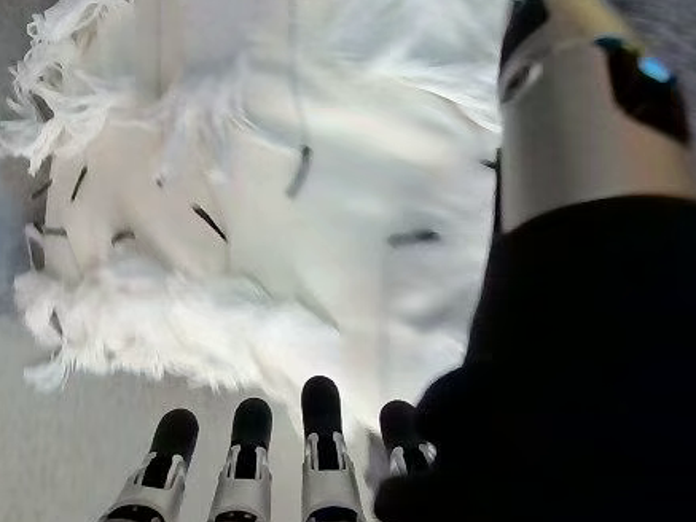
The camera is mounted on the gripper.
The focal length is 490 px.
Tell me the distance from the camera to the point at [144, 188]. Use inches. Leave out the unit.
10

Estimate how far from the lens the point at [370, 395] is. Use inches. Leave out the unit.
9

What is the distance between the camera and the point at [277, 242]? Use inches. Leave out the unit.
9

If I'm looking through this camera, how far away is the point at [231, 304]? Use inches. Leave out the unit.
10

